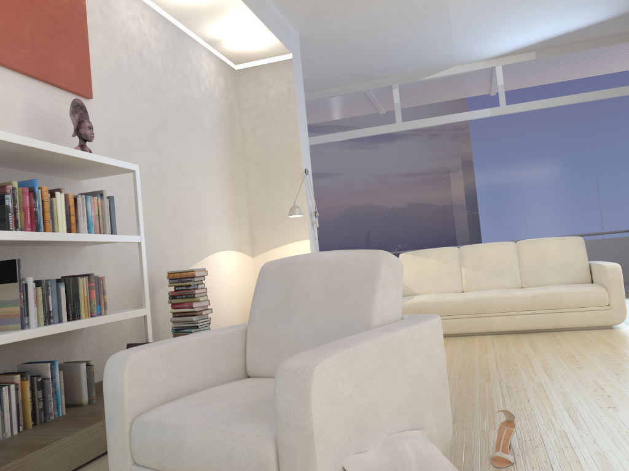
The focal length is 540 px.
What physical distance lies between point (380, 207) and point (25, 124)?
1121 centimetres

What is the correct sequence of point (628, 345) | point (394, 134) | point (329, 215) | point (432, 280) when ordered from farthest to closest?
point (394, 134) → point (329, 215) → point (432, 280) → point (628, 345)

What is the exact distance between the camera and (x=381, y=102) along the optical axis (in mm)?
9469

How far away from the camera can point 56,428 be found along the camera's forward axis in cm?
252

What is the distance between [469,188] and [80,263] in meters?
6.06

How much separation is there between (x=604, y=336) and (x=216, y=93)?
4384mm

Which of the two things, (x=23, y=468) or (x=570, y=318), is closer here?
(x=23, y=468)

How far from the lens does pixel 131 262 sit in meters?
4.11

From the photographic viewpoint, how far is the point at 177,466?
1628 millimetres

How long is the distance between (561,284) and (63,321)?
4.41 metres

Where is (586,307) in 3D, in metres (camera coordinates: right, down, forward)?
(2.40, 0.64, 4.81)

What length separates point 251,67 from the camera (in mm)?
6386

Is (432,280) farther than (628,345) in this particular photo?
Yes

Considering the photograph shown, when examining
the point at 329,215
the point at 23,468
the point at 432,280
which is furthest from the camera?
the point at 329,215

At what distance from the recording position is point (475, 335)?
509cm

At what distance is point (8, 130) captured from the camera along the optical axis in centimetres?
313

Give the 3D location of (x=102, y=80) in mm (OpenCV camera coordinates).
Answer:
(-1556, -1140, 4005)

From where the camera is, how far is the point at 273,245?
626 centimetres

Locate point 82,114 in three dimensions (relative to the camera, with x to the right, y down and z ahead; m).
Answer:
(-1.44, -0.75, 3.37)

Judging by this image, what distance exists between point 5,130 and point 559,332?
4.54 meters

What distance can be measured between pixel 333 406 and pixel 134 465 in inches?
31.8

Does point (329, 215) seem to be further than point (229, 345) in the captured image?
Yes

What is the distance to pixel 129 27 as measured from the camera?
4.41m
